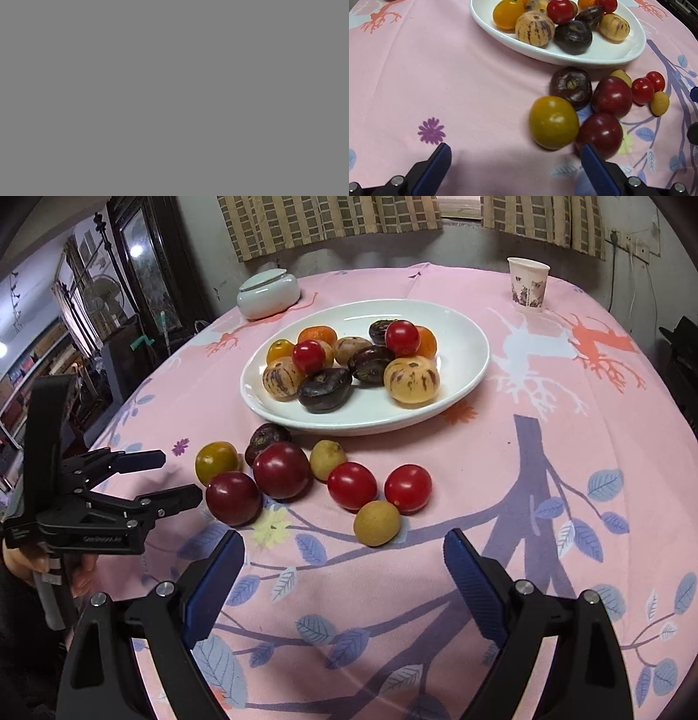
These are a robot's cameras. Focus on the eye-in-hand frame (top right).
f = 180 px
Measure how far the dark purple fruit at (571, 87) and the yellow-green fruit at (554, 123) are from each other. 50mm
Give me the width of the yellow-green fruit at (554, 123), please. 38mm
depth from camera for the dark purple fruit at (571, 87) 156mm
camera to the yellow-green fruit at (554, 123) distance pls 121mm
